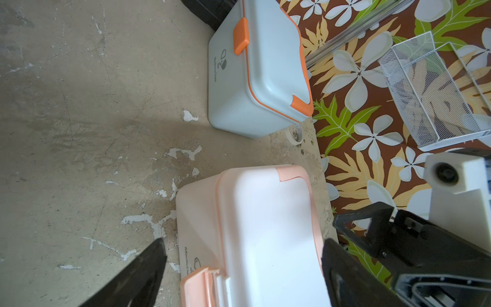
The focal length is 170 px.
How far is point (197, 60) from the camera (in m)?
0.367
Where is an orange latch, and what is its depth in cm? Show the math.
Position in the image: (241, 31)
Edge pixels: (240, 19), (242, 51)
Apparent size = sqrt((242 - 240)**2 + (51 - 19)**2) = 32 px
Actual size ~ 5.0 cm
Distance from the camera = focal length * actual size / apparent size = 170 * 5.0 / 32 = 26.6 cm
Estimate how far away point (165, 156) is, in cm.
27.8
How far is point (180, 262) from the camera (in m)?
0.250
